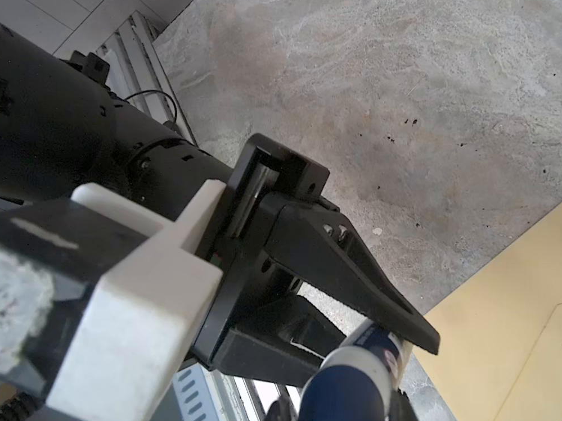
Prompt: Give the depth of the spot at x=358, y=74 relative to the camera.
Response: About 38.8cm.

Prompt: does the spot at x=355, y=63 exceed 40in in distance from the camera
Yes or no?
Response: No.

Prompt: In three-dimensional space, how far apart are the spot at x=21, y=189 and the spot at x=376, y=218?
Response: About 26.0cm.

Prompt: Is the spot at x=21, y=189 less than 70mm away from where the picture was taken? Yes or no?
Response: No.

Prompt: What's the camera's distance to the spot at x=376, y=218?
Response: About 34.5cm.

